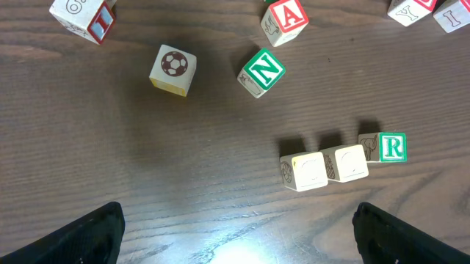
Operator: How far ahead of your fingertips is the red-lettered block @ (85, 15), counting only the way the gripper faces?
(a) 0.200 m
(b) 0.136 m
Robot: (b) 0.136 m
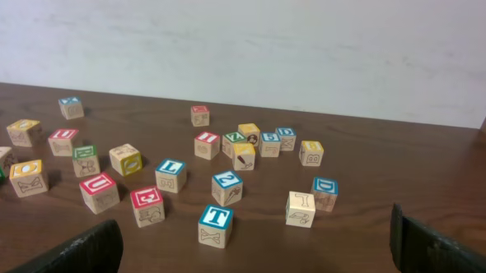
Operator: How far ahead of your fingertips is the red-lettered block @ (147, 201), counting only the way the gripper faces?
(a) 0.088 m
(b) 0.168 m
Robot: (b) 0.168 m
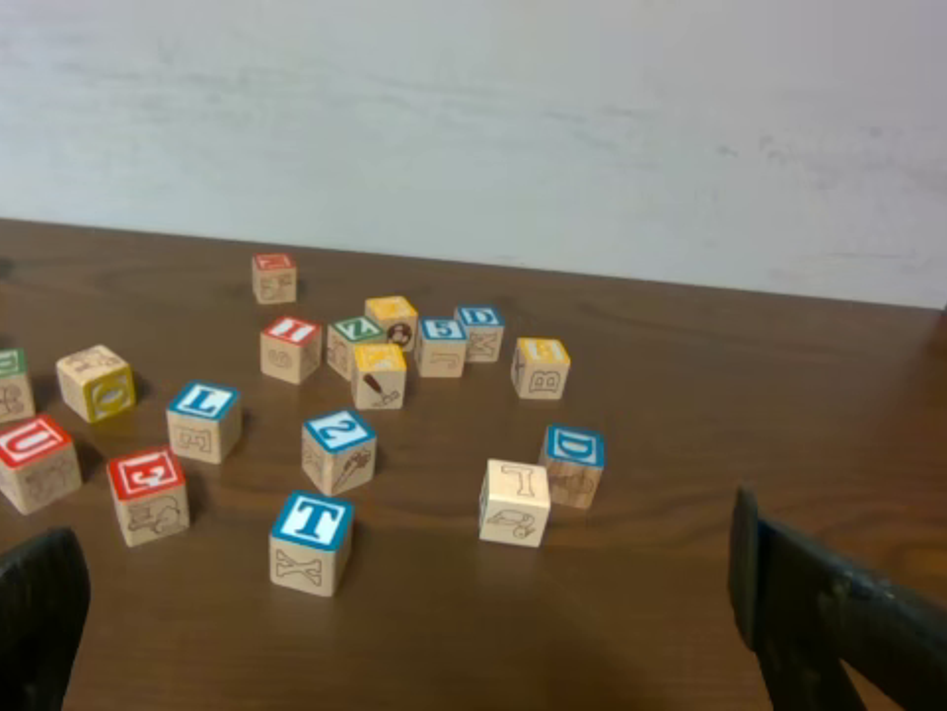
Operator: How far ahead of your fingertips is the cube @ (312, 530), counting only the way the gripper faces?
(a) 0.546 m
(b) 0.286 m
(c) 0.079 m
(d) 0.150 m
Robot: (d) 0.150 m
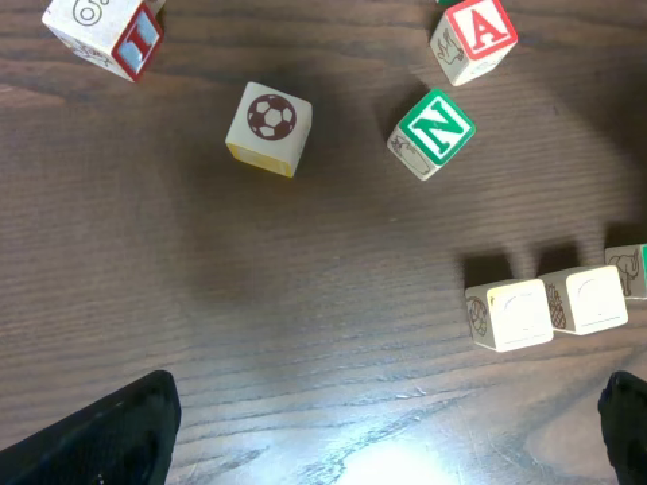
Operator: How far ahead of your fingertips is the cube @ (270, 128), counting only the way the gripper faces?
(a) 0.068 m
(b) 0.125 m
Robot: (b) 0.125 m
